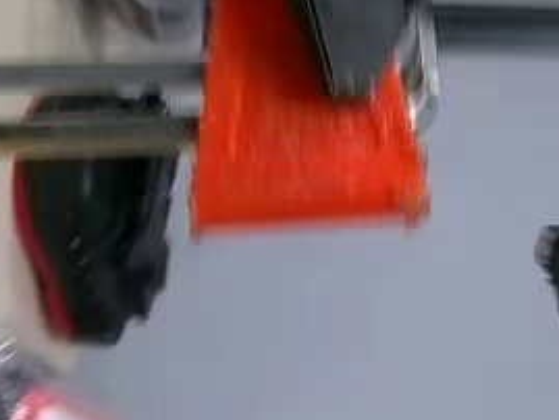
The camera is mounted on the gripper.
- Tell me the distance between the holder located at <300, 142> and the point at <248, 92>.
- Approximately 0.9 centimetres
- Camera-to-holder located at <300, 142> range?
- Approximately 10.8 centimetres
- What's the camera's distance to the point at <314, 181>?
- Approximately 10.7 centimetres
- Along the viewing direction, how far away is the point at <414, 165>?
- Approximately 10.7 centimetres
